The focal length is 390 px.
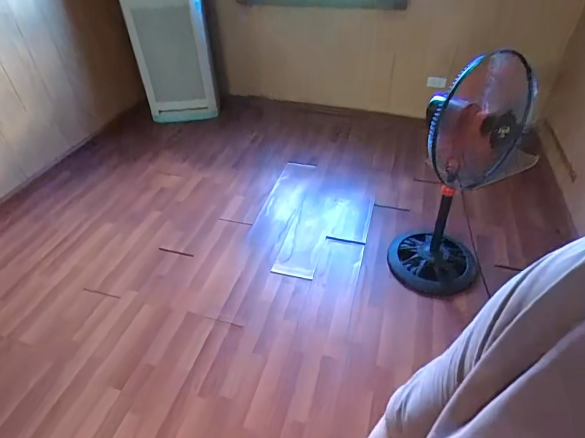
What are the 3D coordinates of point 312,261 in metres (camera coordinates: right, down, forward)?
(0.099, 0.215, 1.939)

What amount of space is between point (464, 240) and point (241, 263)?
1.078 metres

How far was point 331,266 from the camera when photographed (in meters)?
1.751

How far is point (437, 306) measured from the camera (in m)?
1.633

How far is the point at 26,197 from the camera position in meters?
2.010

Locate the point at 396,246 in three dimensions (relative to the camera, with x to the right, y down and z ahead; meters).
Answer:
(0.472, 0.125, 1.761)

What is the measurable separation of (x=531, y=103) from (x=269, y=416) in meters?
1.361

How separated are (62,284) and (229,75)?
1.708 meters

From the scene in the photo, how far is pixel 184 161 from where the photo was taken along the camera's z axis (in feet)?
7.742

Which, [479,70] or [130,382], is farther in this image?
[130,382]

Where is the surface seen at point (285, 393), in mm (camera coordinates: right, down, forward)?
(-23, 605, 1338)

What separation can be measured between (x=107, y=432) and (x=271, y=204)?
1.173 m

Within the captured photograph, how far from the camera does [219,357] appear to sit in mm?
1415

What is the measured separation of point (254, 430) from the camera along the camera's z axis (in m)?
1.255

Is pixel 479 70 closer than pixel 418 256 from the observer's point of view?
Yes

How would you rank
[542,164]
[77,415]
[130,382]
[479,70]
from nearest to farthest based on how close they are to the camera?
1. [479,70]
2. [77,415]
3. [130,382]
4. [542,164]

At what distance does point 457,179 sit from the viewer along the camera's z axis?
140.0 centimetres

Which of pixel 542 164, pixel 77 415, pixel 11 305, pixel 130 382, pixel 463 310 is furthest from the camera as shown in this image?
pixel 11 305

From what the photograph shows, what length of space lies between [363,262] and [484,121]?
0.783m

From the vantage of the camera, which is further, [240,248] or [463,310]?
[240,248]

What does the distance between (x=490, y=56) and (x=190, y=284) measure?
156.6 cm

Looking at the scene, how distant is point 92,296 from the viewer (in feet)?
5.036

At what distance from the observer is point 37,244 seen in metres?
2.089
